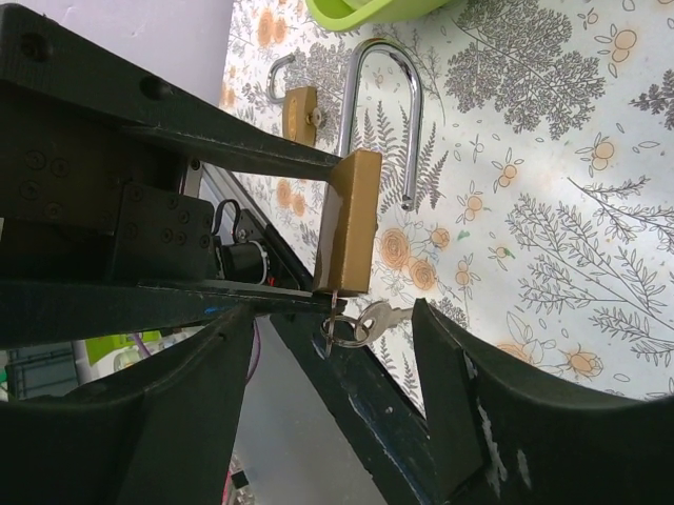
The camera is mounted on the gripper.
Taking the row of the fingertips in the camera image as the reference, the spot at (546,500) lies below it.
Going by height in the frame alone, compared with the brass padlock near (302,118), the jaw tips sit lower.
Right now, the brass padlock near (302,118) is 14.2 inches from the gripper tips.
